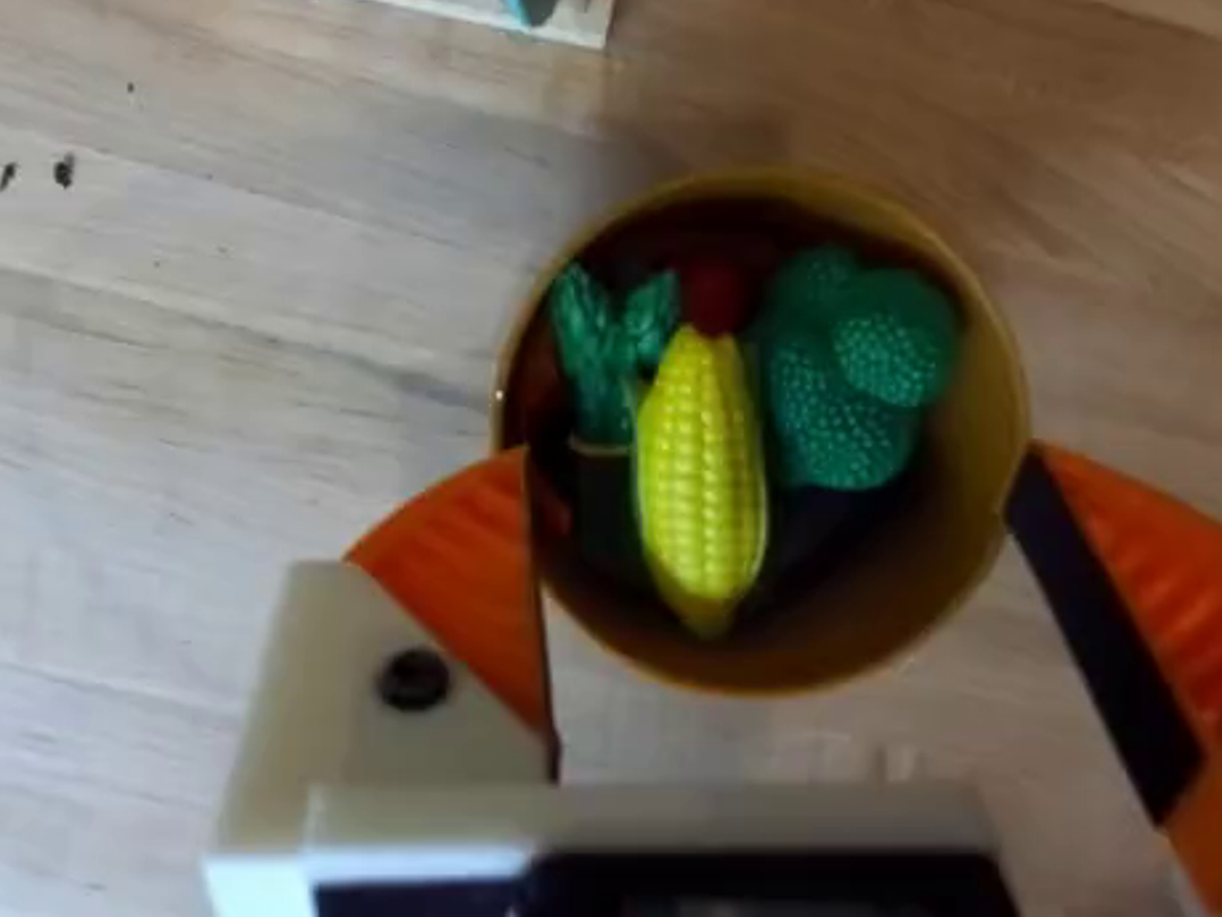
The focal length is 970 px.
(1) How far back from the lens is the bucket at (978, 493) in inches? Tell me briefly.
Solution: 10.3 inches from the camera.
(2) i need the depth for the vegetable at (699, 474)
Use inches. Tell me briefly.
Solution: 9.3 inches.
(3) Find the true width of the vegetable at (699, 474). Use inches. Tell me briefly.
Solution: 1.3 inches or so.
